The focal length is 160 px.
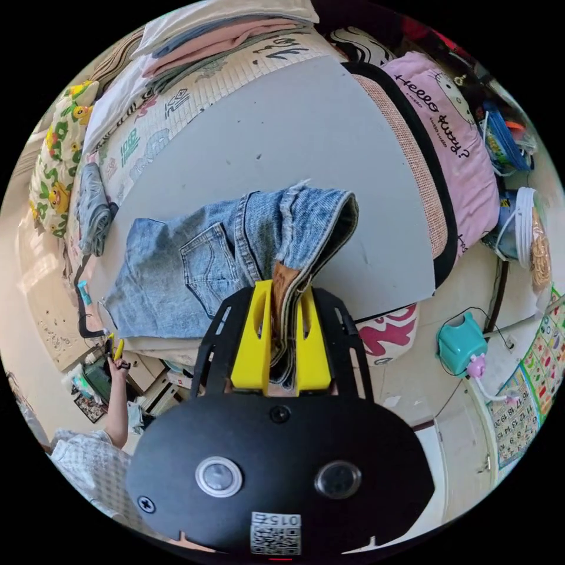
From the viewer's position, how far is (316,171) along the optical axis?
0.168m

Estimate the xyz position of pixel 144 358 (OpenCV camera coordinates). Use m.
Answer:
(-1.154, 0.603, 1.023)

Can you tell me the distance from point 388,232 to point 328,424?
0.684ft

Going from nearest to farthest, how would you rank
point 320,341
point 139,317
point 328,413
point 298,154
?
1. point 328,413
2. point 320,341
3. point 298,154
4. point 139,317

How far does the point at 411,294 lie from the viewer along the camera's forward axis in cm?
19.2

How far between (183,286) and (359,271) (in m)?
0.294

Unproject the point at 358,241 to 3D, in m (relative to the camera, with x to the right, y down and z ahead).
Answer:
(0.095, -0.057, 0.187)

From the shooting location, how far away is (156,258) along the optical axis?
9.71 inches

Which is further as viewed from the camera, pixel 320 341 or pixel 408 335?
pixel 408 335

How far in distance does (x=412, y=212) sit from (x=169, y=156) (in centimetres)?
38.9

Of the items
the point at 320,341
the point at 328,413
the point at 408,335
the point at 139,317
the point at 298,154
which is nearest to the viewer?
the point at 328,413

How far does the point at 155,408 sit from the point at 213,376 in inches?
70.53

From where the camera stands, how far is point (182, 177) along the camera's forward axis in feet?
0.681

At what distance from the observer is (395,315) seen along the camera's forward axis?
21.6 cm

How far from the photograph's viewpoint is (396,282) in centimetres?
19.3

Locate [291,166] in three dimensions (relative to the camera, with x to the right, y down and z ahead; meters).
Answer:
(0.012, -0.148, 0.172)

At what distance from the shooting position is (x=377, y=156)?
0.140m

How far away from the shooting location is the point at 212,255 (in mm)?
213

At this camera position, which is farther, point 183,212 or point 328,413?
point 183,212

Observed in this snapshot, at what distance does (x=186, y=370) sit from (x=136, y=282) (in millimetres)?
726

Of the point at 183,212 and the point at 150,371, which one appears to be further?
the point at 150,371

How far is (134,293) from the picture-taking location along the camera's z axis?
1.141 feet

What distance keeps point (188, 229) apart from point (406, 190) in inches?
11.49
